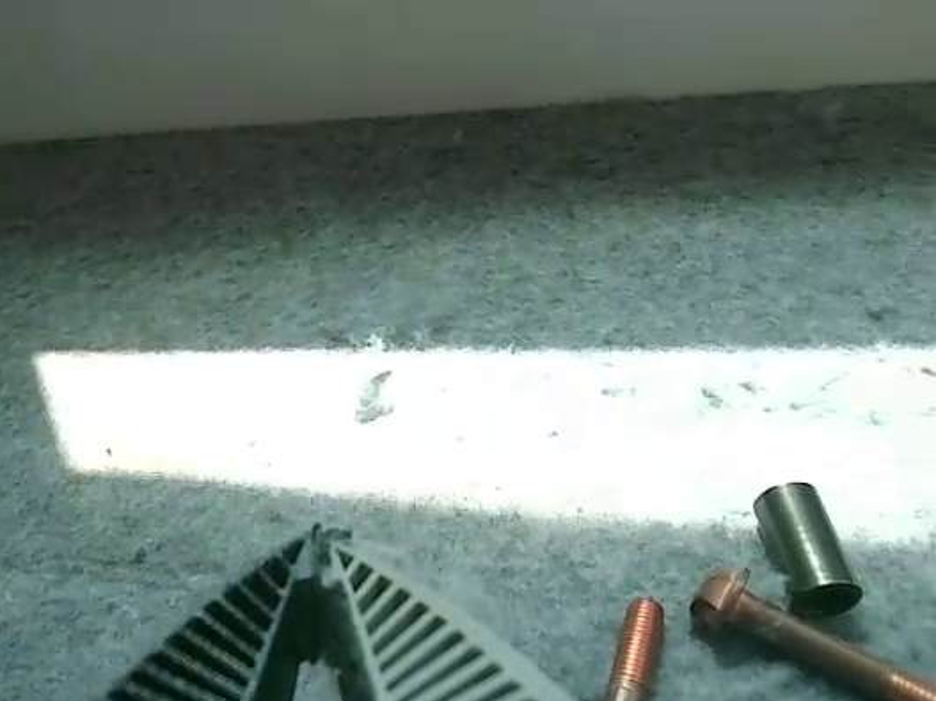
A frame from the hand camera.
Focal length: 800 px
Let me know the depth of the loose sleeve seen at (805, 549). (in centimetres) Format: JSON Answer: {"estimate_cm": 21.7}
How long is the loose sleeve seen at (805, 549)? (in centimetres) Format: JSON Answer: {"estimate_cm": 3.8}
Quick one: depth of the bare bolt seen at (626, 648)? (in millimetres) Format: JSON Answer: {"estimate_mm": 213}
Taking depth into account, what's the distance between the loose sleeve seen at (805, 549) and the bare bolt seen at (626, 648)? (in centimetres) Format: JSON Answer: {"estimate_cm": 5.6}
